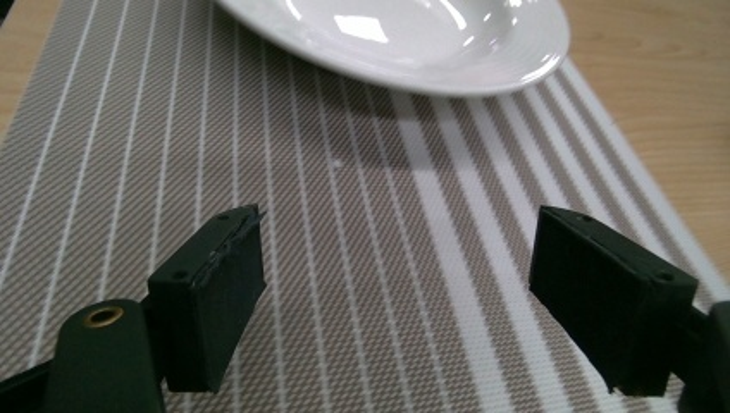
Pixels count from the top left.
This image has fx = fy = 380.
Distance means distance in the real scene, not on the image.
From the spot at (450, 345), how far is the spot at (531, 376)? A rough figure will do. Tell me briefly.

Around 3 cm, point to point.

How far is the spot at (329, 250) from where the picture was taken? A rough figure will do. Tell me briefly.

About 14 cm from the camera.

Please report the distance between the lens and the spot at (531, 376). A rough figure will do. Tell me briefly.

Estimated at 13 cm.

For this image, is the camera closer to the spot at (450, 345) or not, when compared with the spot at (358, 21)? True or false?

true

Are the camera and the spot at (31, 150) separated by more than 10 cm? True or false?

true

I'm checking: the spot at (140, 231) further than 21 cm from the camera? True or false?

false

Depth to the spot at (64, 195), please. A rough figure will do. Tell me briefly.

Around 12 cm.

